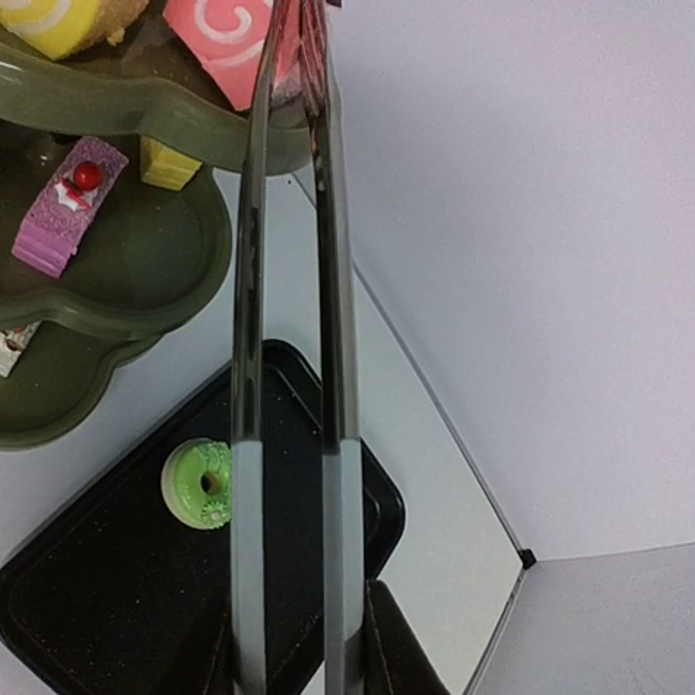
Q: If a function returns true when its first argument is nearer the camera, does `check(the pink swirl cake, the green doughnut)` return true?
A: yes
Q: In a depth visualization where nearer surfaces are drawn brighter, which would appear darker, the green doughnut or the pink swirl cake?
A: the green doughnut
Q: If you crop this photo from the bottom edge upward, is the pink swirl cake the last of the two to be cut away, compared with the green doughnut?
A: yes
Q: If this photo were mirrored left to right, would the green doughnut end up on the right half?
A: yes
